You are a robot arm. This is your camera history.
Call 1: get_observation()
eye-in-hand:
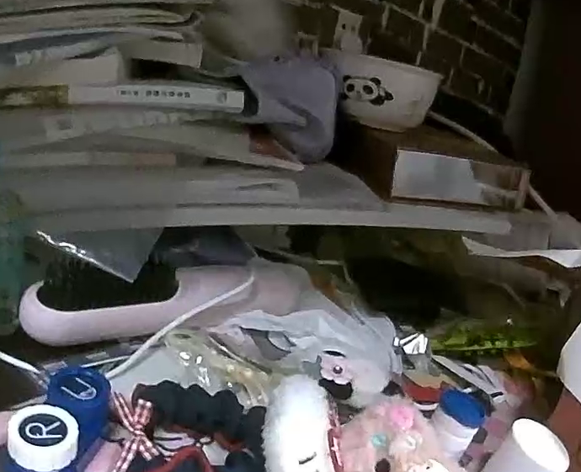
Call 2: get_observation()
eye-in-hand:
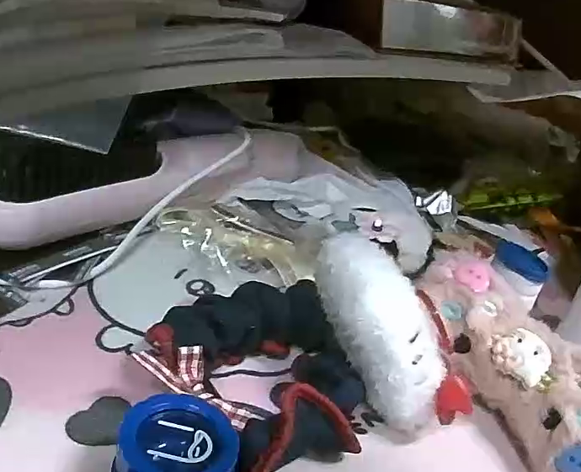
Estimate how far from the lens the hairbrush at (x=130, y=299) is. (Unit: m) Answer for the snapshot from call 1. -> 0.287
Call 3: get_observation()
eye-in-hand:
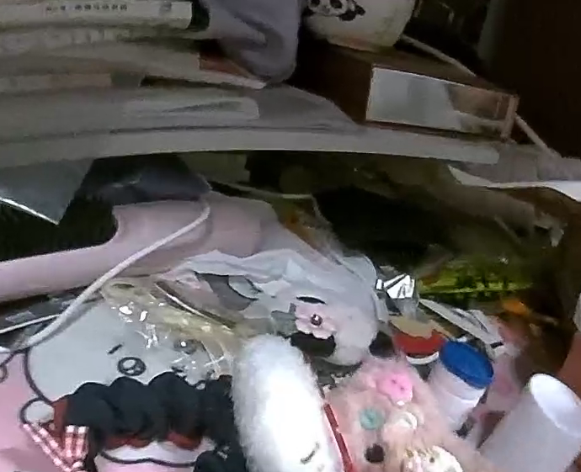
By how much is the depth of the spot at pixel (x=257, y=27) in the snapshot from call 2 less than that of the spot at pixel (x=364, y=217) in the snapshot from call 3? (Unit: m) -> 0.076
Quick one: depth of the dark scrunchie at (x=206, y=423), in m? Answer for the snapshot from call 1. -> 0.229
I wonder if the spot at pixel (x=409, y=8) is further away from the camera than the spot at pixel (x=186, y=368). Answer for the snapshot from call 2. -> Yes
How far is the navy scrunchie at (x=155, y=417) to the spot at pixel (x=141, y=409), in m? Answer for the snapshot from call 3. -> 0.005
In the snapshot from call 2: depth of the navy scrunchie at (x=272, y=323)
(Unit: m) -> 0.179
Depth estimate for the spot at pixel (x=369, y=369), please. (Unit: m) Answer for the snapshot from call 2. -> 0.156
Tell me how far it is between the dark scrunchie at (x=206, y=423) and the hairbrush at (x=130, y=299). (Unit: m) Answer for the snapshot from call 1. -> 0.094
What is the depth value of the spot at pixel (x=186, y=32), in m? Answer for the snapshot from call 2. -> 0.279
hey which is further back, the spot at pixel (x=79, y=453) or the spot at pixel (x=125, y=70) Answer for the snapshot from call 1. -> spot at pixel (x=125, y=70)
